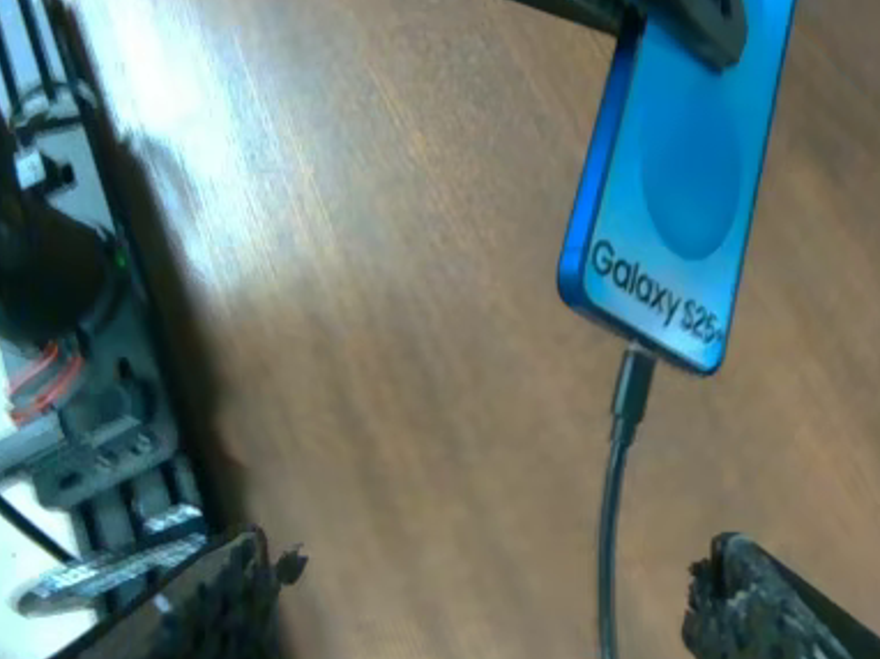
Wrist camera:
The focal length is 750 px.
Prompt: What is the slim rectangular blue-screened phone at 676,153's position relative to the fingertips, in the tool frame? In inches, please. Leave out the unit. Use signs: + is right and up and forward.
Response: (+1.9, +0.8, +5.1)

